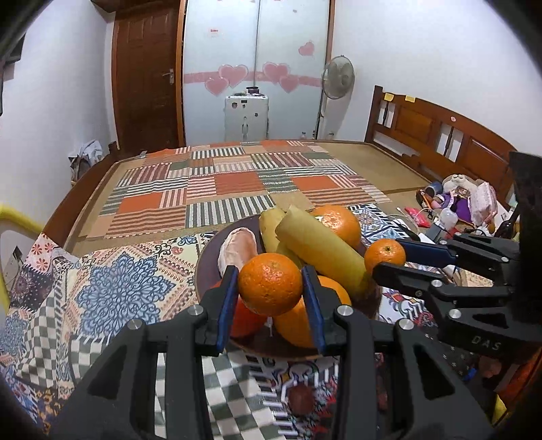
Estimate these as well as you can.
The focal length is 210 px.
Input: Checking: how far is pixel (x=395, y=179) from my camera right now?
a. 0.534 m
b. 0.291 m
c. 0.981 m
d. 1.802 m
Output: c
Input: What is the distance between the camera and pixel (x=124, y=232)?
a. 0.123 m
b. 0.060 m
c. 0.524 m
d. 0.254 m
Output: c
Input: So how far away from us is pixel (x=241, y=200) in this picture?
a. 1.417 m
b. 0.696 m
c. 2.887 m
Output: b
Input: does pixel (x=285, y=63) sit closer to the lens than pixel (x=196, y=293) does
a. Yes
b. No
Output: b
